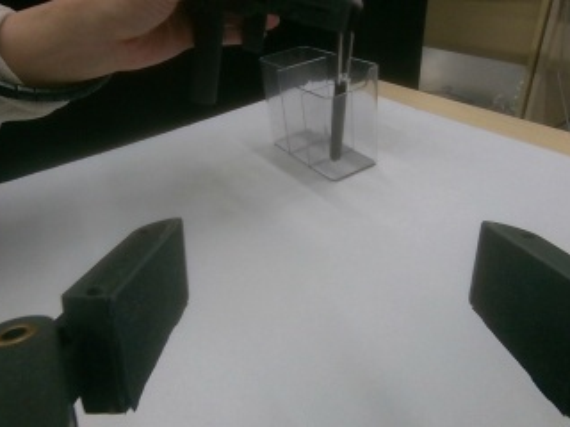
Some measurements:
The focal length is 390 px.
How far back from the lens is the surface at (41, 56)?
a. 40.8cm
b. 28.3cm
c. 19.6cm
b. 28.3cm
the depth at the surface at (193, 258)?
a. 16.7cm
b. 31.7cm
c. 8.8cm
b. 31.7cm
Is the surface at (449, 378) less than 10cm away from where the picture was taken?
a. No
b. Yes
a. No
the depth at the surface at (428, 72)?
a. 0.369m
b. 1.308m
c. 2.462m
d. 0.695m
c. 2.462m
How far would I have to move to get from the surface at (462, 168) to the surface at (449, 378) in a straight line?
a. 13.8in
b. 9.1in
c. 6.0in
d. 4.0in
b. 9.1in
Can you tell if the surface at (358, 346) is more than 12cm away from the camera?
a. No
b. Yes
b. Yes
